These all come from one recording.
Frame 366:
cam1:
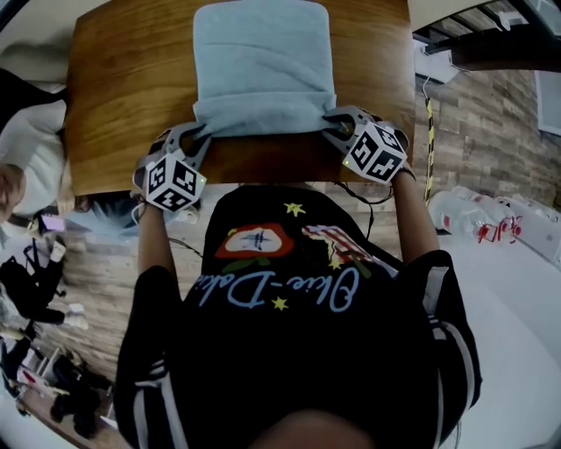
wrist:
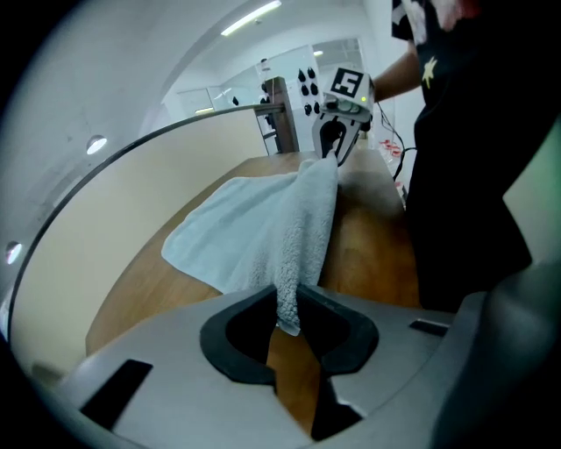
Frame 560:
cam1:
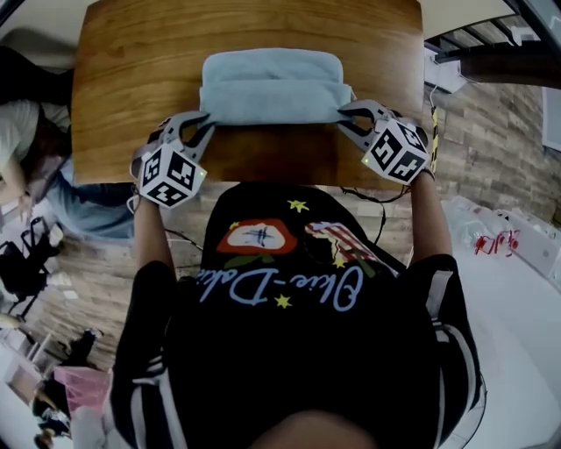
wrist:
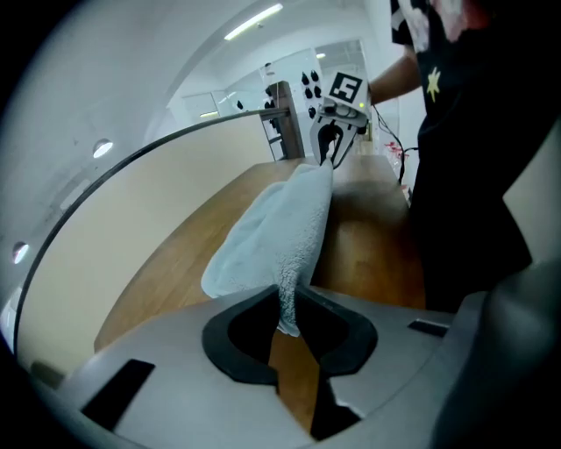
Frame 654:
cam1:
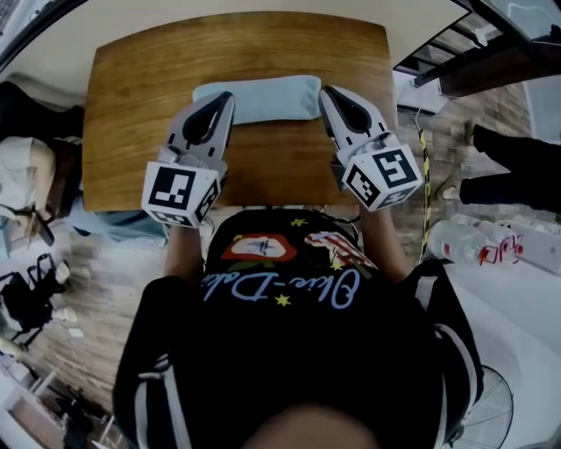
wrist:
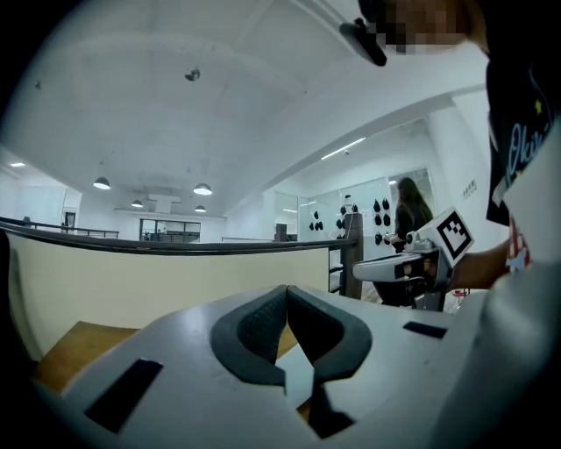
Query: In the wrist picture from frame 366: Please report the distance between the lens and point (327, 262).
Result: The camera is 15.1 cm from point (327, 262).
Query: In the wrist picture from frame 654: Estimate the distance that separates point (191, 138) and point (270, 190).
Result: roughly 234.1 cm
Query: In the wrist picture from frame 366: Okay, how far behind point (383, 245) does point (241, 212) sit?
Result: Around 9.6 cm, I think.
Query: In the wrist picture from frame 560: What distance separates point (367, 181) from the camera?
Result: Roughly 27.9 cm from the viewpoint.
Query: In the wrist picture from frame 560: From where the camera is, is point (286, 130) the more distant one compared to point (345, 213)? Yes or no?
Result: yes
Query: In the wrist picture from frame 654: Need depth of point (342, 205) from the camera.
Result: Its depth is about 325.3 cm.
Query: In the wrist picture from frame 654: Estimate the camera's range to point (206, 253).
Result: 40.1 cm or so.
